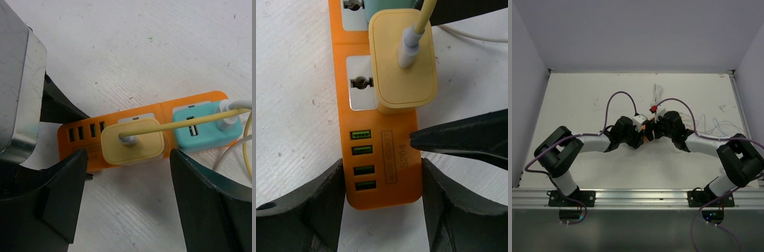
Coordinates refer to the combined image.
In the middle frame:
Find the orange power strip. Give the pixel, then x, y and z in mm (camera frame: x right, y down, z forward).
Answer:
[383, 173], at (1, 29, 127)

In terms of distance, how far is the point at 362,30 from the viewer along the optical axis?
0.419ft

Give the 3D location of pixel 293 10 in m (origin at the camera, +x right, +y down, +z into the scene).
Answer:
(-0.065, -0.085, 0.156)

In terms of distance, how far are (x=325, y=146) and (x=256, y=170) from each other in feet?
0.163

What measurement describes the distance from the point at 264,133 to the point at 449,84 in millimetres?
145

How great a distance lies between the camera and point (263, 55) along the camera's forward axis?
154 millimetres

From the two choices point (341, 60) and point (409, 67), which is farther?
point (341, 60)

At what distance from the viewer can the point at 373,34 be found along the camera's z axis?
0.087 meters

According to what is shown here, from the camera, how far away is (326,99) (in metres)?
0.156

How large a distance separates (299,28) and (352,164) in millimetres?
109

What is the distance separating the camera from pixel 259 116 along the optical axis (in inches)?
5.98

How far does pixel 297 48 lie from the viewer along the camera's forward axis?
0.156m

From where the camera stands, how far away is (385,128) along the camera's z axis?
0.128 metres

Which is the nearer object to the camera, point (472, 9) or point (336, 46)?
point (472, 9)

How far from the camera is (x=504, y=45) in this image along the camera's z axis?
170 mm

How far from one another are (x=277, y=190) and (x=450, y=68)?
0.527 feet

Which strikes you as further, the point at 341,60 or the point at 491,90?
the point at 491,90

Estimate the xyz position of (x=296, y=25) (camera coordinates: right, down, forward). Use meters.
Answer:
(-0.063, -0.075, 0.156)
